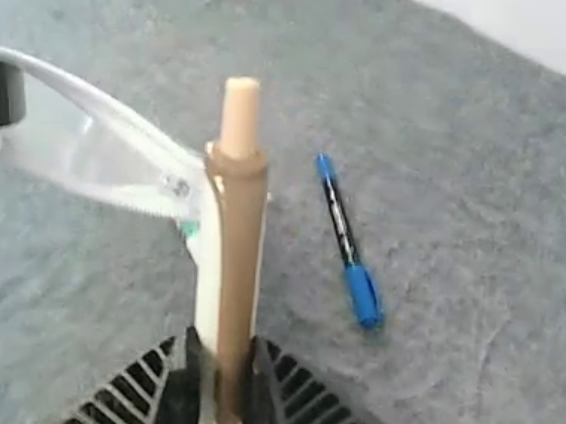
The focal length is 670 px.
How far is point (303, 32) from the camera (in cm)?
66.0
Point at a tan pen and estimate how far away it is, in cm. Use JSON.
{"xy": [236, 166], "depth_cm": 11.5}
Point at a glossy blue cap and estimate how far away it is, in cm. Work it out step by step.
Pixel: (363, 291)
Endpoints: (355, 265), (373, 327)
Size in pixels = √((373 − 355)² + (327 − 265)²) = 65 px
Real size ≈ 4.7 cm
Distance = focal length × real size / size in pixels = 670 × 4.7 / 65 = 48.4 cm
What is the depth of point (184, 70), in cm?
63.8
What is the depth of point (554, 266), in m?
0.475
